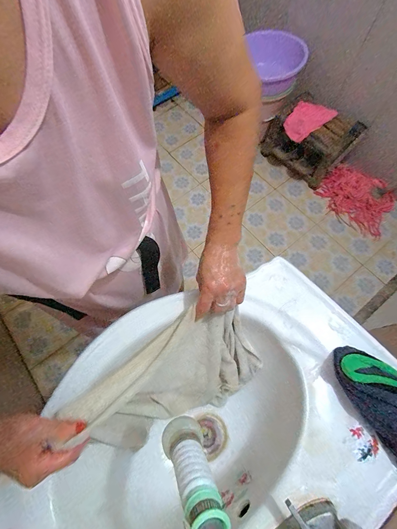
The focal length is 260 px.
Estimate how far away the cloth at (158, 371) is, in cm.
41.7
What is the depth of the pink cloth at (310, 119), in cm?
127.8
